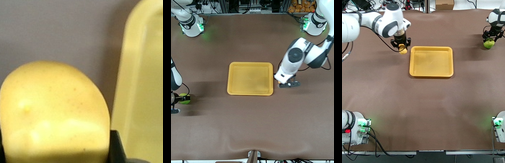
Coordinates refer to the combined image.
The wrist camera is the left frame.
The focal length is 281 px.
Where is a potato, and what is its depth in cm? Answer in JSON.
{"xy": [53, 145], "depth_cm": 11.9}
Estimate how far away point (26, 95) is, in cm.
12.7
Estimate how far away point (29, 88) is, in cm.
13.0
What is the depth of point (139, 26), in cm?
25.6
